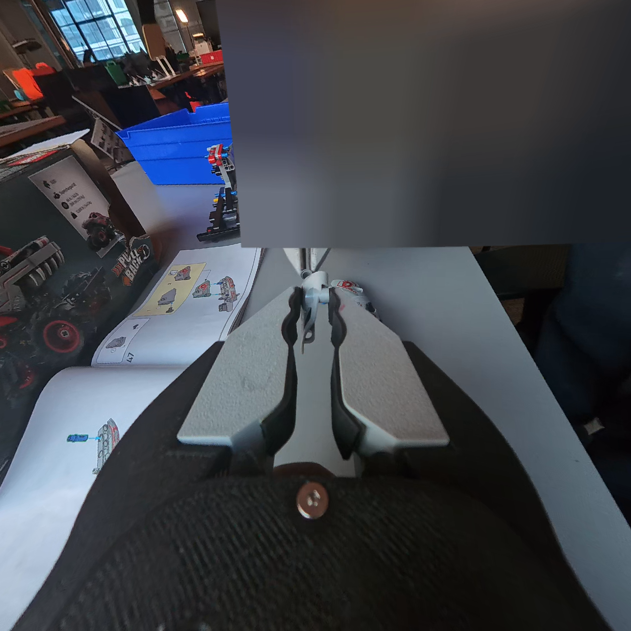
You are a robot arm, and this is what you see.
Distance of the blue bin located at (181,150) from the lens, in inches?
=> Approx. 19.4 in
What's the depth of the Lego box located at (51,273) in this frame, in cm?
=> Approx. 21.7 cm
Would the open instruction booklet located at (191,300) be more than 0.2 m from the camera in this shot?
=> Yes
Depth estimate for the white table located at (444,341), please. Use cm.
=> Approx. 21.1 cm
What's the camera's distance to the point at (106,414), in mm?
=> Approx. 184 mm
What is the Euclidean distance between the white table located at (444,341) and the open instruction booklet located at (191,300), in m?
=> Approx. 0.254 m
